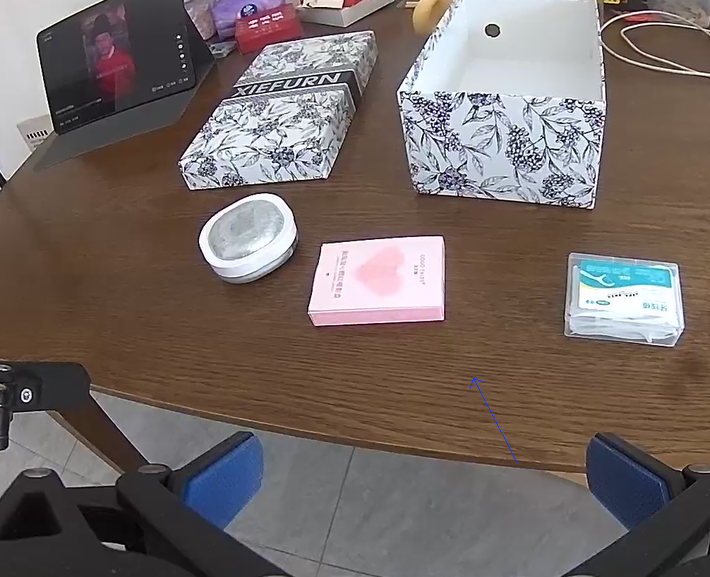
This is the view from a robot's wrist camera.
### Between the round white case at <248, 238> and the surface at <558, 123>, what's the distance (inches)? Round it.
10 inches

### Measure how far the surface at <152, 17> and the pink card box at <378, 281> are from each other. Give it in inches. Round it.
24 inches

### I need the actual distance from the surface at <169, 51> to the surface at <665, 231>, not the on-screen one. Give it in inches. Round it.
27 inches

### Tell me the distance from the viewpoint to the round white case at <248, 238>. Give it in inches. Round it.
16 inches

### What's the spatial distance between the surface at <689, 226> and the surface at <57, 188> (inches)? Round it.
29 inches

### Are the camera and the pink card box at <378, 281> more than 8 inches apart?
yep

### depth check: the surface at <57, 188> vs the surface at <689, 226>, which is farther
the surface at <57, 188>

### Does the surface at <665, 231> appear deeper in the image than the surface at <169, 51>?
nope

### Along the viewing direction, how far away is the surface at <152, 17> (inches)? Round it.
26 inches

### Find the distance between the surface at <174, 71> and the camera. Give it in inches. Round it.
28 inches

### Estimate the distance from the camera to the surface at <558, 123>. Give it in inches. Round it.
13 inches

